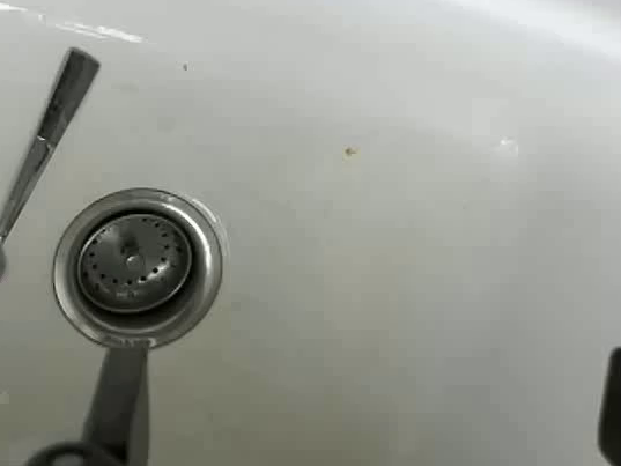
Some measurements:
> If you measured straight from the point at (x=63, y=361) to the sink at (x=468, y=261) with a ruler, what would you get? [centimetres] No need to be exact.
It's about 30 cm.
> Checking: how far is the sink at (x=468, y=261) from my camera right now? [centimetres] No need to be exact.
Close to 63 cm.
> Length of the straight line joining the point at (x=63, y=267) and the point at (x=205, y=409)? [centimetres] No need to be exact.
Roughly 15 cm.
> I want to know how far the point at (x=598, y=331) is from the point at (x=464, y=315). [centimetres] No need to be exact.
My estimate is 9 cm.
